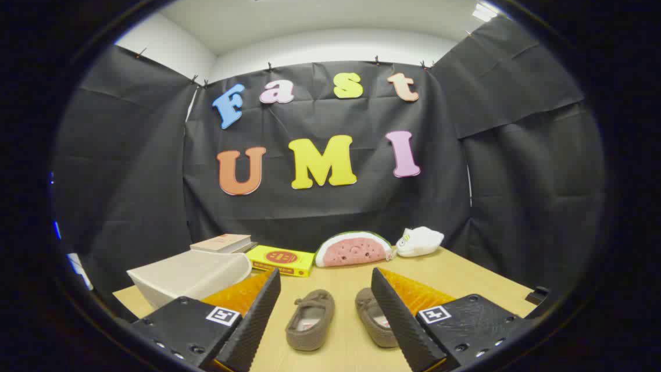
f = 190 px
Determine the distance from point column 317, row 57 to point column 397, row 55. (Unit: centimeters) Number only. 67.7
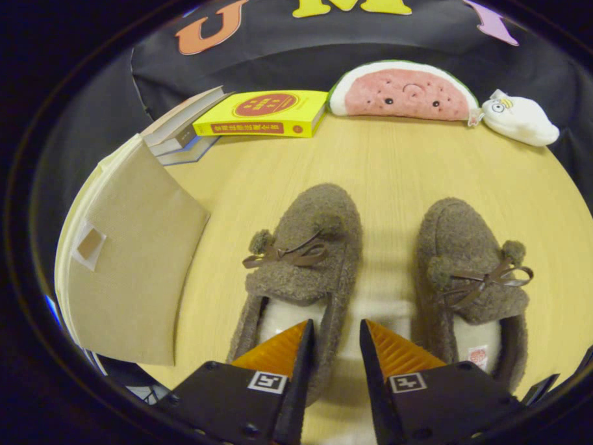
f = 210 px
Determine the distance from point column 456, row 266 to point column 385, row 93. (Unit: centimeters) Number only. 35.6
